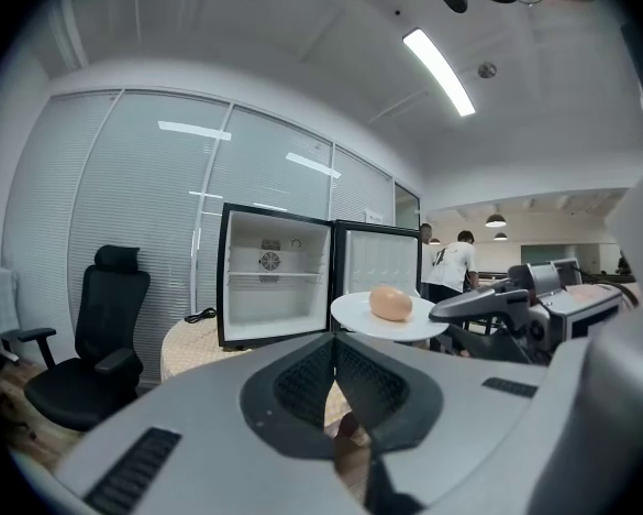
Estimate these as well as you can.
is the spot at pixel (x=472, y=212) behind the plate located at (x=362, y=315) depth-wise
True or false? true
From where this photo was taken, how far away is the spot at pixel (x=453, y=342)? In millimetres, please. 141 mm
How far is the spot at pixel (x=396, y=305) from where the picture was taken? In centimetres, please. 17.9 cm
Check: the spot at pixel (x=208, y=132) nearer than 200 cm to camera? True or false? true
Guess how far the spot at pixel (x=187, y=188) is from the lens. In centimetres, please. 95.2 cm
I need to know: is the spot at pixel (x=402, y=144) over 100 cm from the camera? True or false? true
